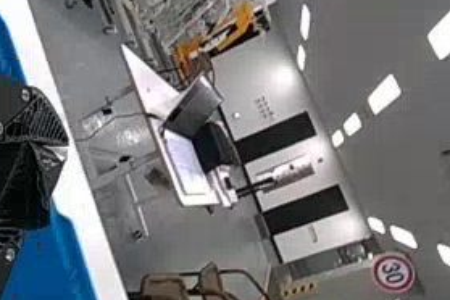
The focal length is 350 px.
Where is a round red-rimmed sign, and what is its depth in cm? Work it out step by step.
Location: (392, 268)
Endpoints: (373, 273), (415, 273)
Size in the image = 415 − 373 = 42 px
Actual size ≈ 48.9 cm
Depth = focal length × actual size / size in the image = 350 × 48.9 / 42 = 407.5 cm
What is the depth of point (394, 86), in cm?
439.6
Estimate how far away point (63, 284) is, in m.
0.281
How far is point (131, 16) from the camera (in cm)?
452.7
